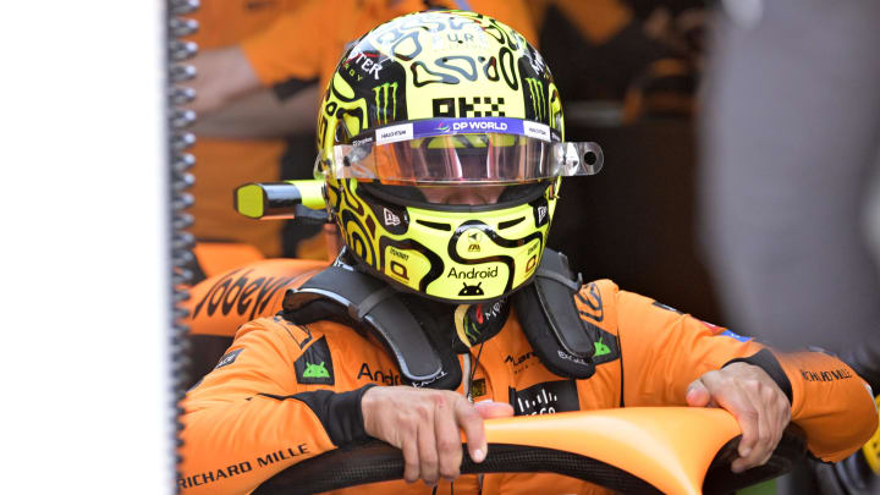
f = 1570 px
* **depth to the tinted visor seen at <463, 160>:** 1.55 m
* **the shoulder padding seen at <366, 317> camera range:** 1.54 m
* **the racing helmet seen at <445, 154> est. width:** 0.28 m
